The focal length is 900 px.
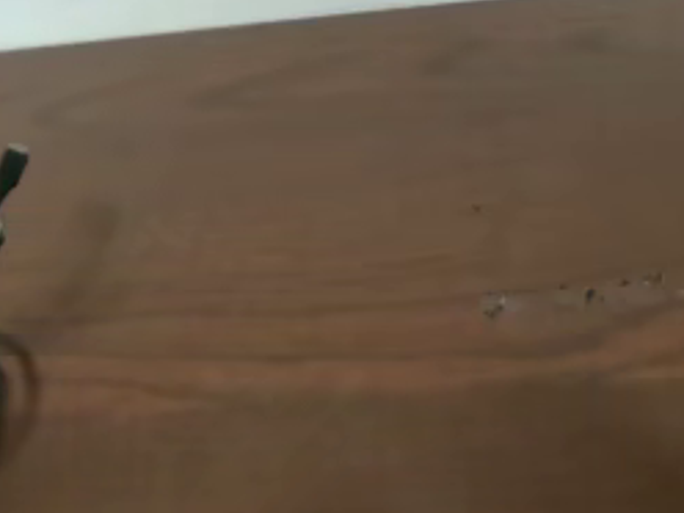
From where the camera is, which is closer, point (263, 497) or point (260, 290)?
point (263, 497)

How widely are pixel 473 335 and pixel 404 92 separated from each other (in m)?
0.200

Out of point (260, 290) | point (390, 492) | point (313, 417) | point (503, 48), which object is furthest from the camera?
point (503, 48)

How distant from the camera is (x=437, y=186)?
0.425m

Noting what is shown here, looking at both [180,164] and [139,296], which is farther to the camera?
[180,164]

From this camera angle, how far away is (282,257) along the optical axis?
397 mm

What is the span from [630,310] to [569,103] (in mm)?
162

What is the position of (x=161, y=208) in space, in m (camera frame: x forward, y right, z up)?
(0.443, -0.089, 0.024)

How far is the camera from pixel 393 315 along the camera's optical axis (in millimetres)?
358

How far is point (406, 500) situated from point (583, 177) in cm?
18.9

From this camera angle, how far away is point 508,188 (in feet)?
1.360

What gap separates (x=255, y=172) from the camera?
0.457 meters

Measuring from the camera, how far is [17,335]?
382mm

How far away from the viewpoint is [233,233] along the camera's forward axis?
0.418 meters

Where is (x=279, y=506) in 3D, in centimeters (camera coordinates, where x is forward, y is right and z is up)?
(29.7, -2.0, -7.9)

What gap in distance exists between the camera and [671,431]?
0.296 meters

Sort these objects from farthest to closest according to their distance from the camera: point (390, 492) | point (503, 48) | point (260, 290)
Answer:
point (503, 48)
point (260, 290)
point (390, 492)

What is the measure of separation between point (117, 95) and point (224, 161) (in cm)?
12.2

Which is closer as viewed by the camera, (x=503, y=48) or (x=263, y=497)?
(x=263, y=497)

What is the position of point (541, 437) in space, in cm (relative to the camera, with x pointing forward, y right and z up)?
(30.2, 6.6, -5.9)

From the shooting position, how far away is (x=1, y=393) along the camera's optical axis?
0.356 m

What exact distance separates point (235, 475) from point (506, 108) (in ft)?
0.834

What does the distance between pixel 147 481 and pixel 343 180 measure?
0.182m
